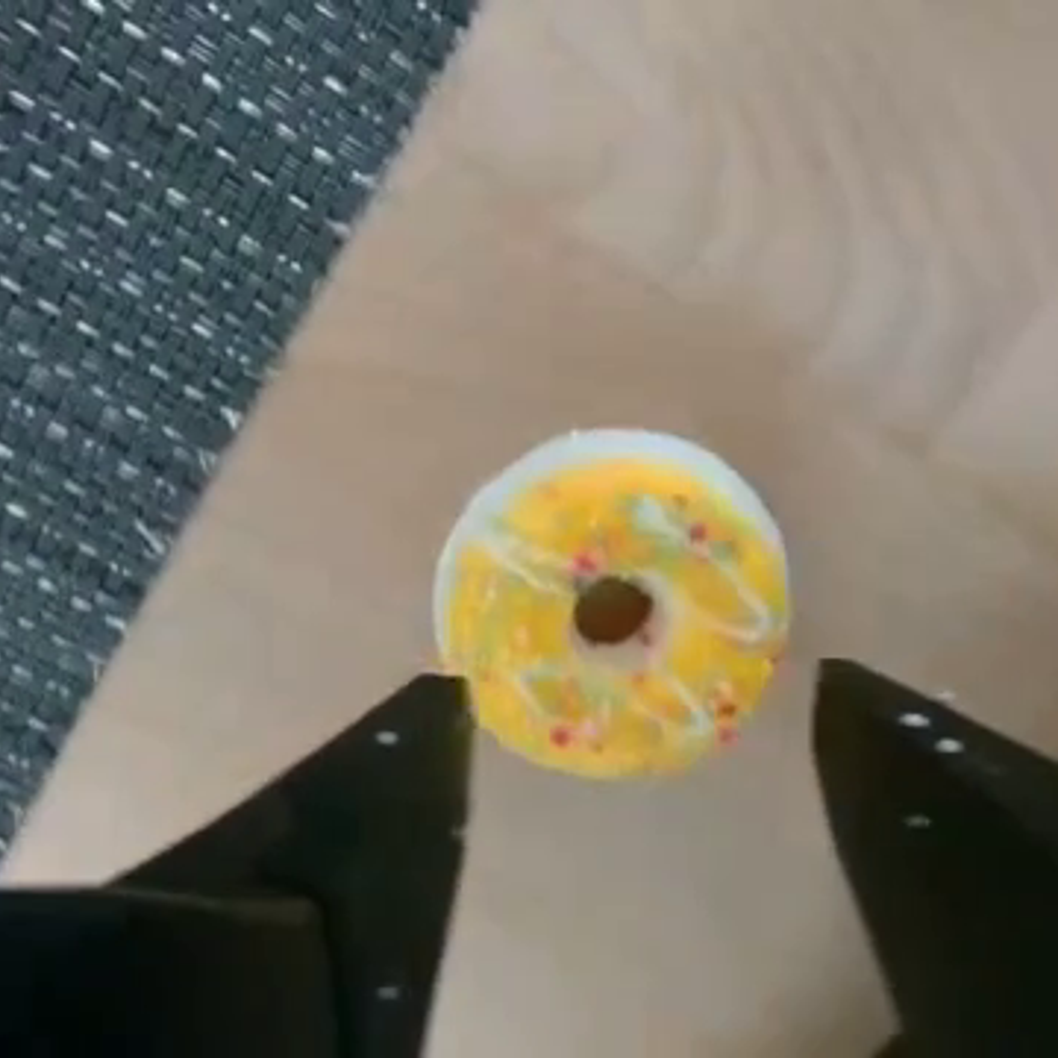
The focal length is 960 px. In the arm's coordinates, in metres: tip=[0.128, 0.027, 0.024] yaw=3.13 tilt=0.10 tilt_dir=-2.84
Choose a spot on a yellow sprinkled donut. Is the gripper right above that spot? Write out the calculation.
Yellow sprinkled donut: pixel (612, 589)
Where the gripper would land: (613, 614)
Gap right in the image ≈ 0.000 m
Gap up in the image ≈ 0.004 m
Image right, in the arm's axes = (cos(yaw), sin(yaw)) = (cos(3.13), sin(3.13)) = (-1.000, 0.012)
Image up, in the arm's axes = (-sin(yaw), cos(yaw)) = (-0.012, -1.000)
Move = gap right × image right + gap up × image up = 0.000 × (-1.000, 0.012) + 0.004 × (-0.012, -1.000) = (0.000, -0.004) m
Goal = tip + move = (0.128, 0.027) + (0.000, -0.004) = (0.128, 0.023) m
Distance to move = √(0.000² + (-0.004)²) = 0.004 m
Lined up (within 0.02 m)? 0.004 < 0.02, so yes
